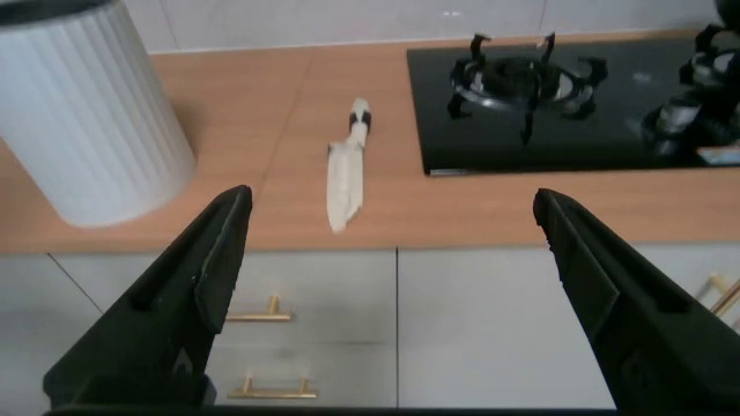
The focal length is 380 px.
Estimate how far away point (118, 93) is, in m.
0.359
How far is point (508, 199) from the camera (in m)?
0.399
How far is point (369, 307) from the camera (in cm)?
49.5
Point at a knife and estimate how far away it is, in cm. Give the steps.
Location: (345, 179)
Edge pixels: (327, 163), (364, 167)
Size in pixels = sqrt((364 - 327)**2 + (167 - 163)**2) = 37 px
Physical size ~ 4.1 cm
Distance from the camera = focal length * physical size / size in pixels = 380 * 4.1 / 37 = 42.1 cm
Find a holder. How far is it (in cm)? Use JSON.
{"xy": [89, 121], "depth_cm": 34.3}
